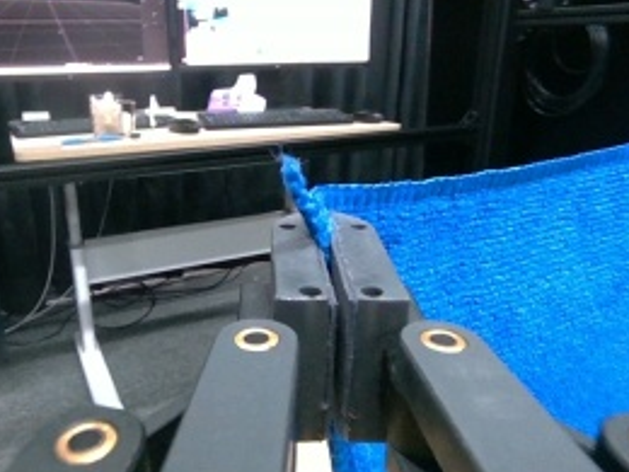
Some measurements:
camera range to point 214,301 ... 2.02 metres
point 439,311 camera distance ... 0.18 metres
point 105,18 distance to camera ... 1.38 metres
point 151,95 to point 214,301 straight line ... 0.84 metres
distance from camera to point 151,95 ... 1.54 metres
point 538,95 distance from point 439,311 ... 1.44 metres
